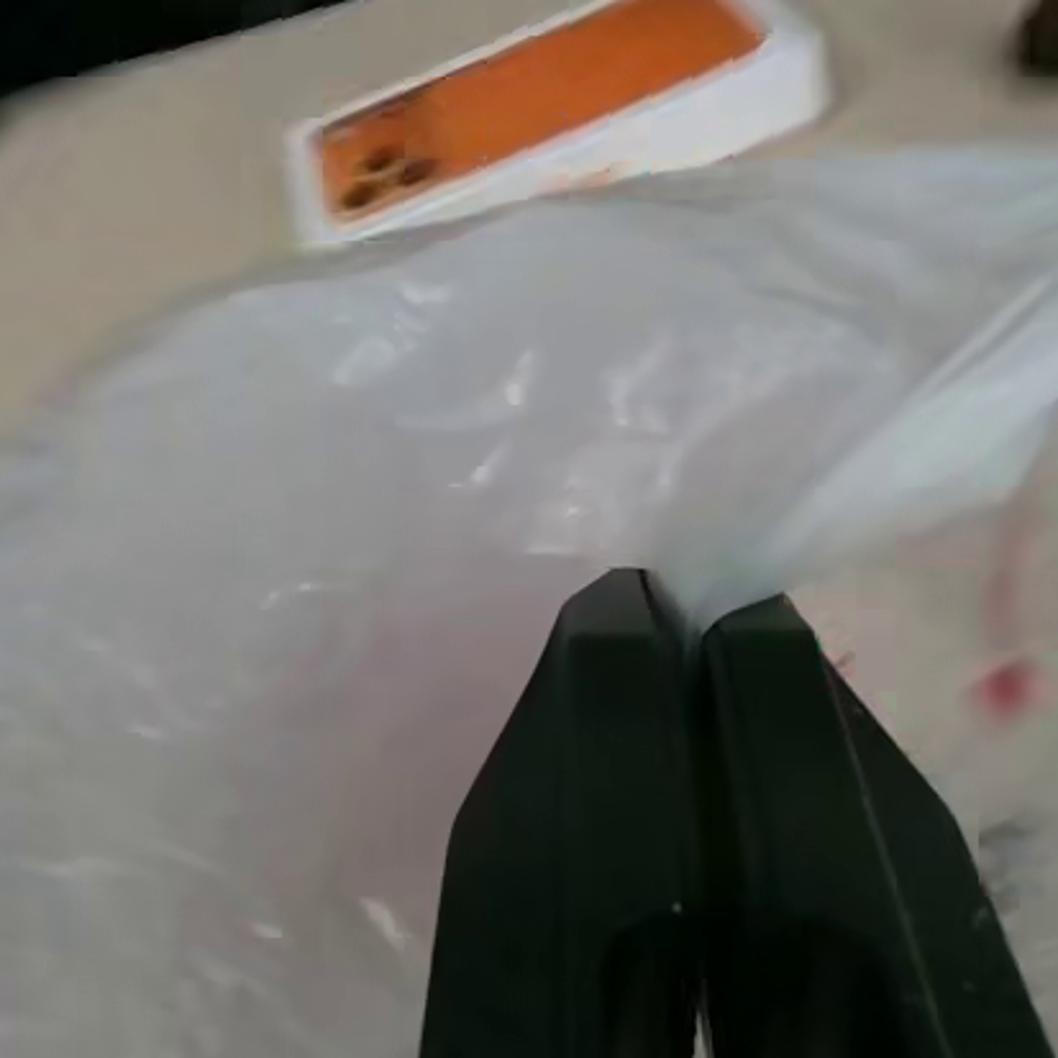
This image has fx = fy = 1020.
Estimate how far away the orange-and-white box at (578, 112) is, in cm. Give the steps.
True size ≈ 17.6 cm
Edges: (297, 228), (799, 21)
Apparent size = √((799 − 297)² + (228 − 21)²) = 543 px
Distance from the camera = focal length × true size / apparent size = 1020 × 17.6 / 543 = 33.1 cm
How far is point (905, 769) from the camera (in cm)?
6.7
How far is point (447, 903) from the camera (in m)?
0.061
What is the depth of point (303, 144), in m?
0.374
